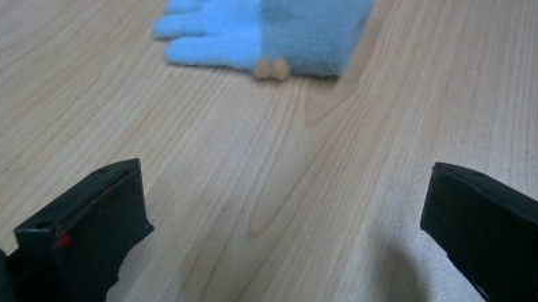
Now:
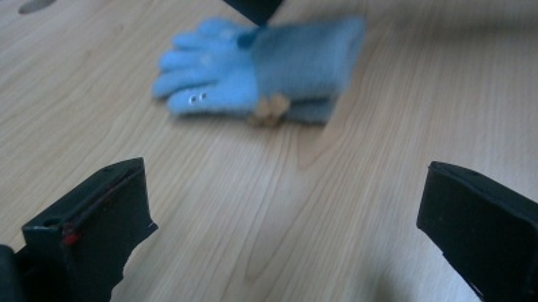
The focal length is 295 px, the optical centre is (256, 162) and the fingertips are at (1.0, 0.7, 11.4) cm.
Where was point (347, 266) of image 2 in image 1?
[357, 224]
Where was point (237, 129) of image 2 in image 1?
[241, 80]
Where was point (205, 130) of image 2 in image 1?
[206, 79]
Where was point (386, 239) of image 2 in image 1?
[399, 199]
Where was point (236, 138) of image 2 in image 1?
[240, 89]
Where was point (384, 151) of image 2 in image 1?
[399, 109]
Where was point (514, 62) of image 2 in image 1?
out of view
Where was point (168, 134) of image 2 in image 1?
[165, 82]
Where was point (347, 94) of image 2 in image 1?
[362, 48]
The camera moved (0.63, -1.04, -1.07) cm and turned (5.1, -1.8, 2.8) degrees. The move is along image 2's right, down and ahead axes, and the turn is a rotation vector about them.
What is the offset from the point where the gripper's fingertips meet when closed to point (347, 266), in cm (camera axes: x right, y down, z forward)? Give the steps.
Same point in image 1: (357, 224)
Lens distortion: small
With the camera's turn undone = (357, 224) rotated by (-5.1, 1.8, -2.8) degrees = (374, 247)
Disparity in x = 374 - 347 = 27 px
Pixels from centre = 374 - 256 = 118 px
Depth = (focal length · move right - pixels from centre · move ahead) / disparity = (295 · 0.63 - 118 · (-1.07)) / 27 = (185.85 - (-126.26)) / 27 = 312.11 / 27 = 11.6 cm
Right of the camera = (x - centre x) · depth / focal length = (347 - 256) · 11.6 / 295 = 3.6 cm
Down from the camera = (y - centre y) · depth / focal length = (266 - 162) · 11.6 / 295 = 4.1 cm
Offset = (right, down, depth) - fingertips = (3.6, 4.1, 11.6) - (1.0, 0.7, 11.4) = (2.6, 3.4, 0.2) cm
Would closing now pinch that exact spot? no
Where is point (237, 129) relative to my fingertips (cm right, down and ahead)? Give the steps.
Same point in image 1: (241, 80)
Lens distortion: small
With the camera's turn undone = (241, 80) rotated by (-5.1, 1.8, -2.8) degrees = (247, 108)
Disparity in y = 108 - 129 = -21 px
Pixels from centre = 108 - 162 = -54 px
Depth = (focal length · move down - pixels from centre · move ahead) / disparity = (295 · (-1.04) - (-54) · (-1.07)) / (-21) = (-306.8 - 57.78) / (-21) = -364.58 / (-21) = 17.4 cm
Right of the camera = (x - centre x) · depth / focal length = (237 - 256) · 17.4 / 295 = -1.1 cm
Down from the camera = (y - centre y) · depth / focal length = (129 - 162) · 17.4 / 295 = -1.9 cm
Offset = (right, down, depth) - fingertips = (-1.1, -1.9, 17.4) - (1.0, 0.7, 11.4) = (-2.1, -2.6, 6.0) cm
Would closing now pinch that exact spot? no
